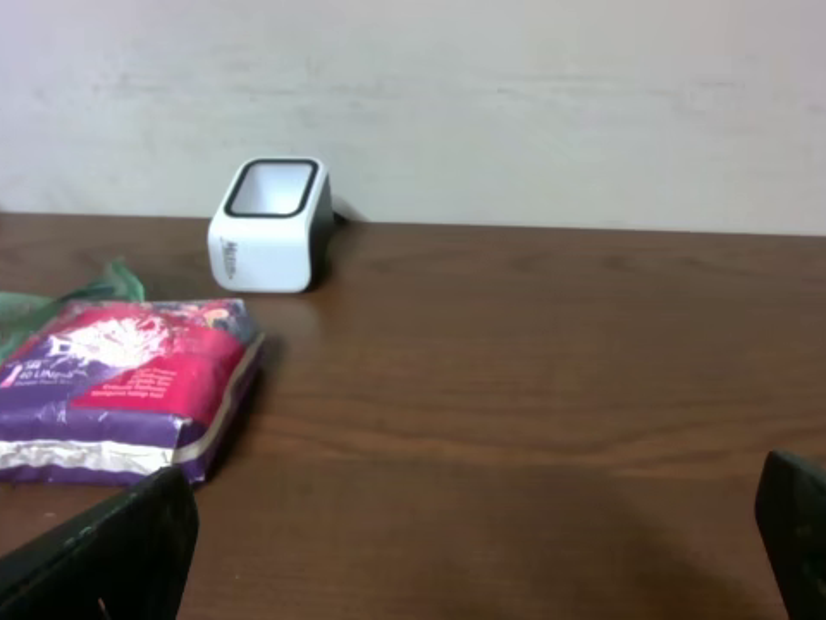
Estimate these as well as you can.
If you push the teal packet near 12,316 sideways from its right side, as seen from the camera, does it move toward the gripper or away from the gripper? away from the gripper
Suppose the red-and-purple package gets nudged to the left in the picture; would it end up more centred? no
